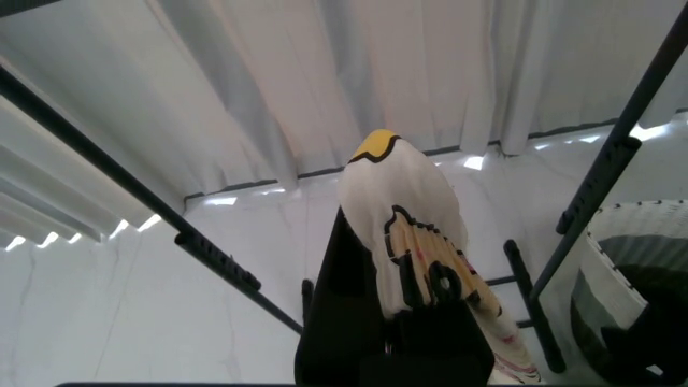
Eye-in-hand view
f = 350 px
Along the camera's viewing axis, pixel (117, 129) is 1.28 m out.
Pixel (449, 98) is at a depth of 1.28 m.
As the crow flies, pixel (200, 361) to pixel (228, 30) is 1.11 m.
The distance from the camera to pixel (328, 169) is 1.54 m.
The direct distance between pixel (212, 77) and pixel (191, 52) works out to 0.10 m.
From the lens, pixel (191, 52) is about 1.03 m away.
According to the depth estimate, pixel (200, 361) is 1.21 m from the camera.
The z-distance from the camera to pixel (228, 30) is 1.06 m.
